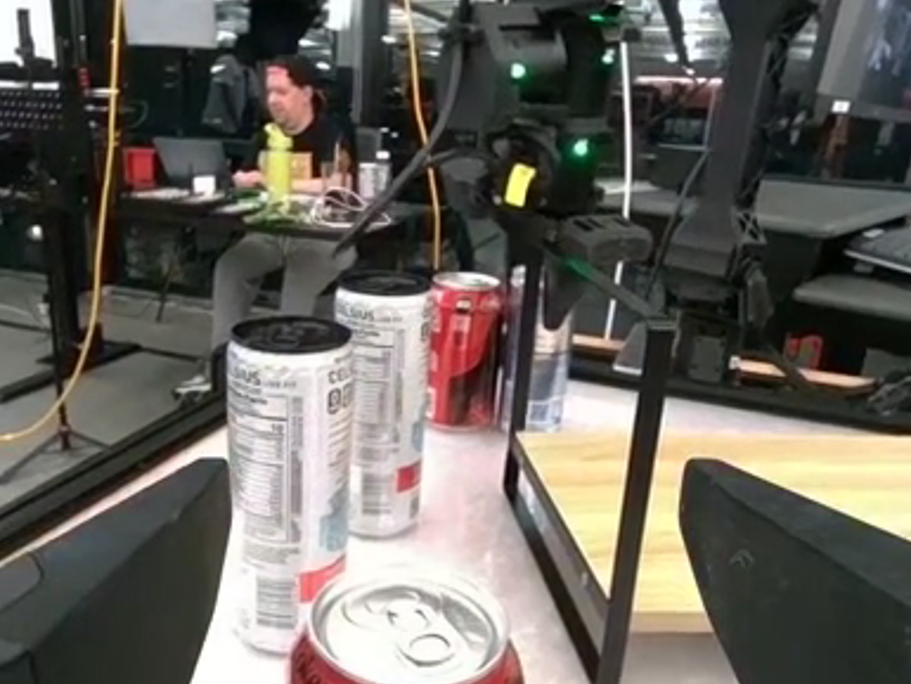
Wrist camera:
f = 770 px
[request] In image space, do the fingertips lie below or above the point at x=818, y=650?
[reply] Above.
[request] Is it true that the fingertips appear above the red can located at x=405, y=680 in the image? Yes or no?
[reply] Yes.
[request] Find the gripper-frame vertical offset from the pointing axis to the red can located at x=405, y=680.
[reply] Down 0.099 metres.
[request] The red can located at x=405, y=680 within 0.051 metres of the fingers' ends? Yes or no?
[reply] No.
